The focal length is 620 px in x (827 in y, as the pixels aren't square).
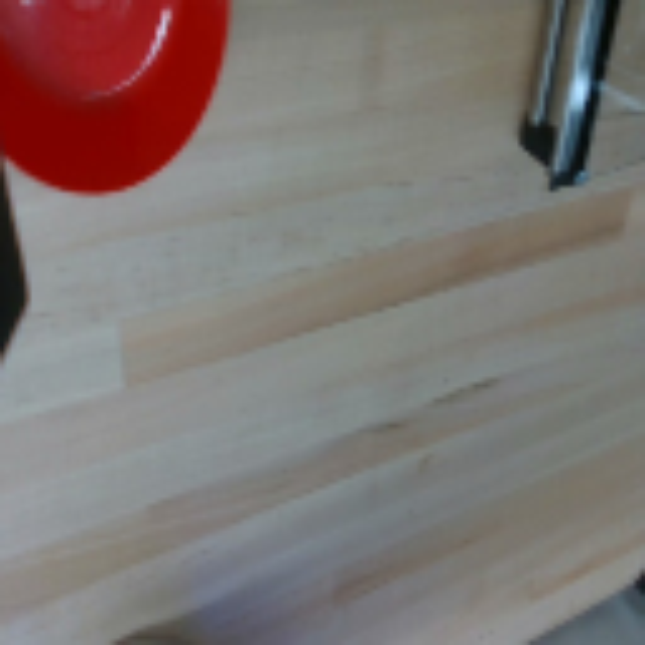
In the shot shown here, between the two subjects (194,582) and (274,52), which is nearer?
(274,52)

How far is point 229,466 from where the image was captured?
0.423 m

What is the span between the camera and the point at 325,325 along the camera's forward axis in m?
0.409

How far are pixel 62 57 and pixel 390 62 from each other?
172mm

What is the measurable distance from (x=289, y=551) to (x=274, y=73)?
0.916 ft

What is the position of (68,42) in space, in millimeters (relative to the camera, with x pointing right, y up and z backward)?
(-116, 95, -286)

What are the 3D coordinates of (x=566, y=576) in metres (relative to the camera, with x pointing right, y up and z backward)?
(0.275, -0.216, -0.709)

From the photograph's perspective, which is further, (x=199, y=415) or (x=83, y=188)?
(x=199, y=415)

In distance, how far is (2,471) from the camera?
13.87 inches

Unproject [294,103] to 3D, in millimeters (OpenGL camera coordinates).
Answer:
(-16, 89, -340)

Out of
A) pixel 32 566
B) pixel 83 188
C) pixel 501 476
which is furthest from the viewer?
pixel 501 476

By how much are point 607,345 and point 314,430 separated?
28.9cm

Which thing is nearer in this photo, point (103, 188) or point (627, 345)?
point (103, 188)

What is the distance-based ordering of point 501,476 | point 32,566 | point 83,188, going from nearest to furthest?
point 83,188
point 32,566
point 501,476

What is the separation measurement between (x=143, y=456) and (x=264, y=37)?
0.664ft

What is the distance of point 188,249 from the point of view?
1.142ft

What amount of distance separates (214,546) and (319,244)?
7.29 inches

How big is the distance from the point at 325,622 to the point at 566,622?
1.225ft

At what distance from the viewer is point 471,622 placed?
65.1cm

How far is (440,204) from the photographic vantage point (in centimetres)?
41.0

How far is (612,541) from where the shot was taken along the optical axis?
2.381ft

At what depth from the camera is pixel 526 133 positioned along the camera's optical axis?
0.409 m

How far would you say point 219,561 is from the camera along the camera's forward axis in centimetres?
45.4
